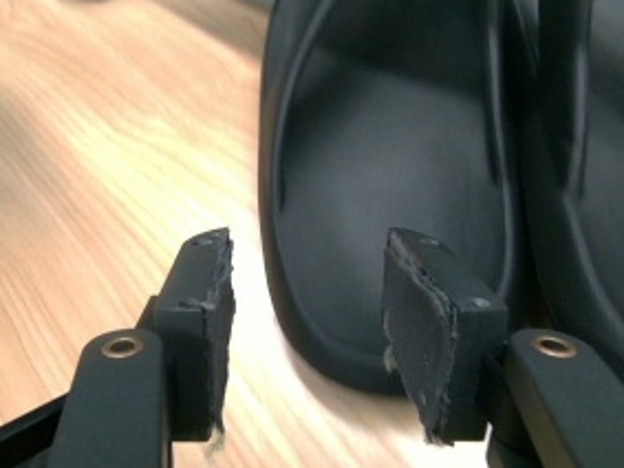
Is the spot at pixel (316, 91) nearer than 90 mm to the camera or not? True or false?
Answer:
false
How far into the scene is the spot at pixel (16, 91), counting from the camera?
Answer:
about 31.1 cm
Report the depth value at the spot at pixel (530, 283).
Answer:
about 15.4 cm
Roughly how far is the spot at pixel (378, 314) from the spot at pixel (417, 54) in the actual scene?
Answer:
about 11.8 cm
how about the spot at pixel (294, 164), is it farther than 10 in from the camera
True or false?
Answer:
false
